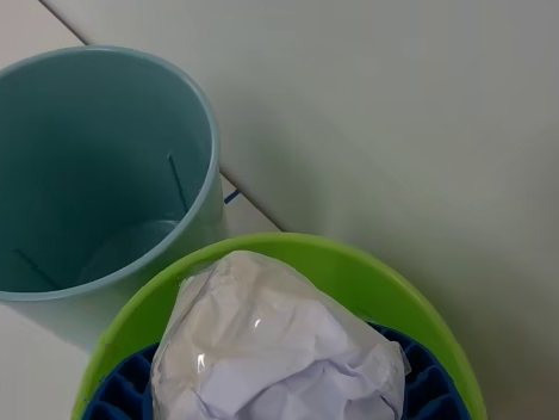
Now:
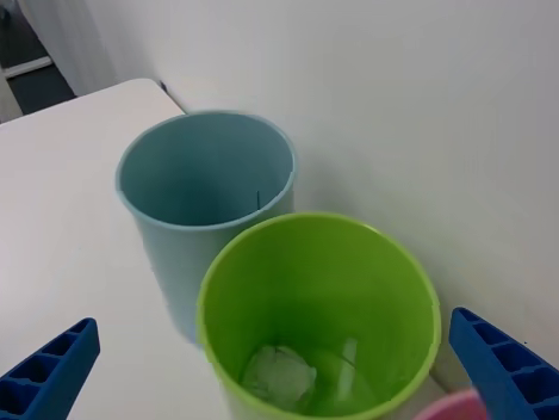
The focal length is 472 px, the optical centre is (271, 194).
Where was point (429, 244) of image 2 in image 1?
[426, 226]
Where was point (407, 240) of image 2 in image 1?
[390, 216]
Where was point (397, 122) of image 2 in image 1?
[375, 52]
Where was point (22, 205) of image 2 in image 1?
out of view
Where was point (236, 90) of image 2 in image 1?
out of view
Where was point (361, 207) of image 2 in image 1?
[320, 165]
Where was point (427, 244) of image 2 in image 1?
[422, 225]
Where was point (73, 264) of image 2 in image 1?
out of view
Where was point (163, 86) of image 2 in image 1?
out of view
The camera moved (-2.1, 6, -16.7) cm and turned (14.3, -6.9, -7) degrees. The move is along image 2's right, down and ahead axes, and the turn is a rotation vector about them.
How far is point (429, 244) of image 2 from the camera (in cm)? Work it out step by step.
In image 1: (426, 226)
Lens distortion: small
Without the rotation = (426, 226) rotated by (-14.3, 6.9, 7) degrees = (490, 379)
Parallax in y = 379 - 244 = 135 px
Pixels from centre = 379 - 194 = 185 px
Depth = (focal length · move down - pixels from centre · move ahead) / parallax = (472 · 6 - 185 · (-16.7)) / 135 = (2832 - (-3089.5)) / 135 = 5921.5 / 135 = 43.9 cm
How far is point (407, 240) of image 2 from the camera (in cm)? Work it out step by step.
In image 1: (390, 216)
Lens distortion: small
Without the rotation = (390, 216) rotated by (-14.3, 6.9, 7) degrees = (449, 361)
Parallax in y = 361 - 240 = 121 px
Pixels from centre = 361 - 194 = 167 px
Depth = (focal length · move down - pixels from centre · move ahead) / parallax = (472 · 6 - 167 · (-16.7)) / 121 = (2832 - (-2788.9)) / 121 = 5620.9 / 121 = 46.5 cm
